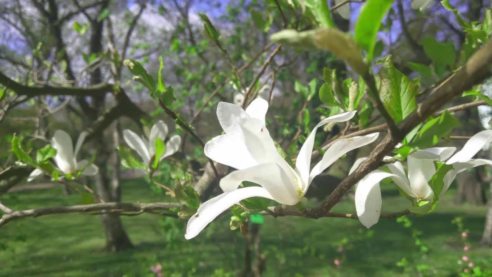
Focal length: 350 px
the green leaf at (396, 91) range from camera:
19.6 cm
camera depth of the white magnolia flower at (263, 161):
21.2 cm
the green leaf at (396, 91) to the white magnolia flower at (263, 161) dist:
8.6 cm
